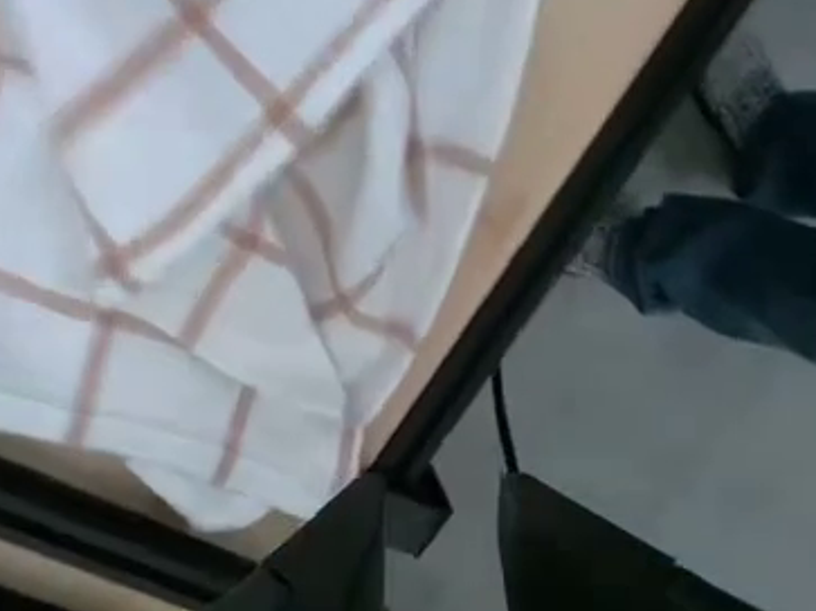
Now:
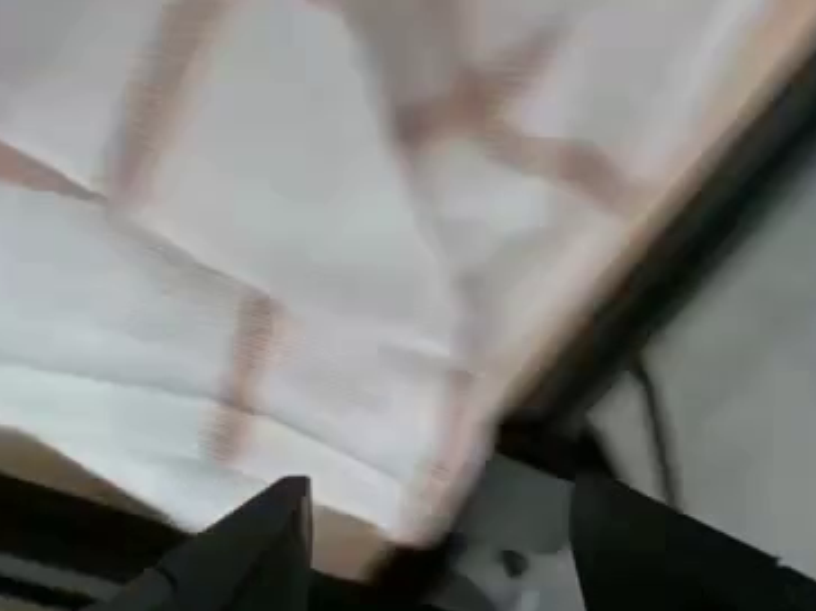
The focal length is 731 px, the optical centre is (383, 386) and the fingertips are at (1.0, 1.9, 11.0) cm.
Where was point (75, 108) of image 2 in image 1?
[174, 303]
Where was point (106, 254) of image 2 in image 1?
[179, 368]
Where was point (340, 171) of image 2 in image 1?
[287, 331]
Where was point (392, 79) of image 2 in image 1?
[309, 293]
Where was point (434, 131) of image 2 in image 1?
[328, 314]
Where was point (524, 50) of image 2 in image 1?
[365, 282]
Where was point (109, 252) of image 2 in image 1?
[180, 367]
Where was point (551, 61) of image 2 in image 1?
[377, 285]
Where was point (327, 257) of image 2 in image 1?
[280, 370]
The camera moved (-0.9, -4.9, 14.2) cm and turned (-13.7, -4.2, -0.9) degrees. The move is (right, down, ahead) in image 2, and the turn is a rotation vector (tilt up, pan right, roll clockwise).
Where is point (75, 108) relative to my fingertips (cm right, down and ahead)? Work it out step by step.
Match in image 1: (174, 303)
Lens distortion: small
Without the rotation = (174, 303) rotated by (13.7, 4.2, 0.9) degrees = (224, 118)
Disparity in x = 224 − 75 = 149 px
Pixels from centre = 224 − 383 = -159 px
Depth = (focal length × move right − pixels from centre × move ahead) / disparity = (731 × (-0.9) − (-159) × 14.2) / 149 = (-657.9 − (-2257.8)) / 149 = 1599.9 / 149 = 10.7 cm
Right of the camera = (x − centre x) × depth / focal length = (75 − 383) × 10.7 / 731 = -4.5 cm
Down from the camera = (y − centre y) × depth / focal length = (108 − 386) × 10.7 / 731 = -4.1 cm
From the fingertips = (right, down, depth) − fingertips = (-4.5, -4.1, 10.7) − (1.0, 1.9, 11.0) = (-5.5, -6.0, -0.3) cm
Between the fingers? no
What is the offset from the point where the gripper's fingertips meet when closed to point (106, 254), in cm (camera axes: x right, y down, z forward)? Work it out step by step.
Match in image 1: (179, 368)
Lens distortion: small
Without the rotation = (179, 368) rotated by (13.7, 4.2, 0.9) degrees = (231, 188)
Disparity in x = 231 − 106 = 125 px
Pixels from centre = 231 − 383 = -152 px
Depth = (focal length × move right − pixels from centre × move ahead) / disparity = (731 × (-0.9) − (-152) × 14.2) / 125 = (-657.9 − (-2158.4)) / 125 = 1500.5 / 125 = 12.0 cm
Right of the camera = (x − centre x) × depth / focal length = (106 − 383) × 12.0 / 731 = -4.5 cm
Down from the camera = (y − centre y) × depth / focal length = (254 − 386) × 12.0 / 731 = -2.2 cm
From the fingertips = (right, down, depth) − fingertips = (-4.5, -2.2, 12.0) − (1.0, 1.9, 11.0) = (-5.5, -4.1, 1.0) cm
Between the fingers? no
